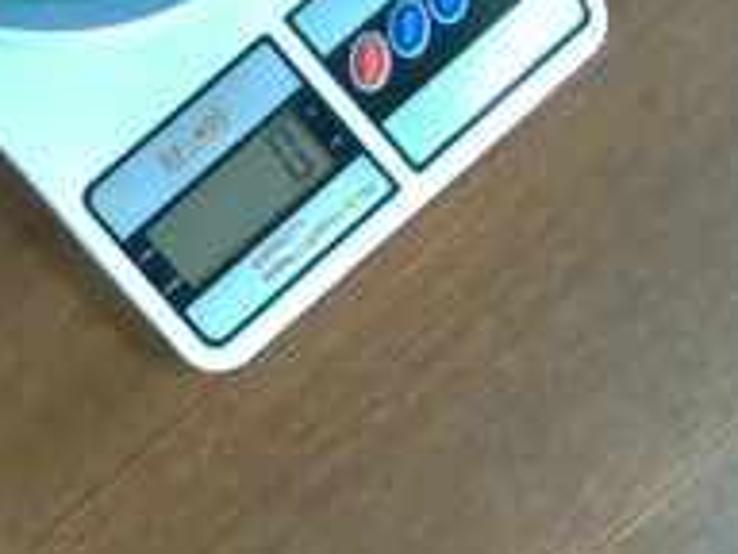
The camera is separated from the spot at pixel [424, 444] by 35 centimetres.
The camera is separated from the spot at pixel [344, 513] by 34 centimetres.
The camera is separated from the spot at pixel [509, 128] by 37 centimetres.
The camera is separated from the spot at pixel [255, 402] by 34 centimetres.
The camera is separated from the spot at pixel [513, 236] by 36 centimetres.
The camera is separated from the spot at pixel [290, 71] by 34 centimetres.
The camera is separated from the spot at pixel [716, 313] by 37 centimetres.
